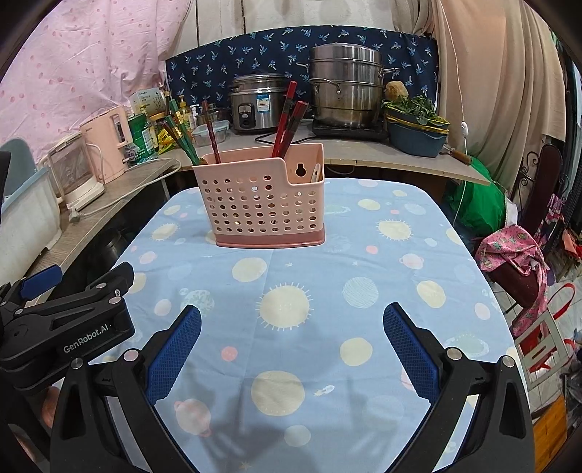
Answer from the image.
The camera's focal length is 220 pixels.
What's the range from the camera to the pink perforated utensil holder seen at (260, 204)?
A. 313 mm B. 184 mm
A
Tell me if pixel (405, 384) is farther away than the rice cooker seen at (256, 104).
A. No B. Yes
A
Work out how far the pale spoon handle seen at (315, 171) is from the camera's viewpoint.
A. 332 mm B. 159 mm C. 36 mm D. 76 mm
A
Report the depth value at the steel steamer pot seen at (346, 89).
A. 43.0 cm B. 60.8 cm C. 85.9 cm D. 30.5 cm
B
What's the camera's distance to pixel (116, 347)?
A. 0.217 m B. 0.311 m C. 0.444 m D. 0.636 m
A
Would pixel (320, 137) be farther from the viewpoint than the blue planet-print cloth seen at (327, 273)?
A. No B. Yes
B
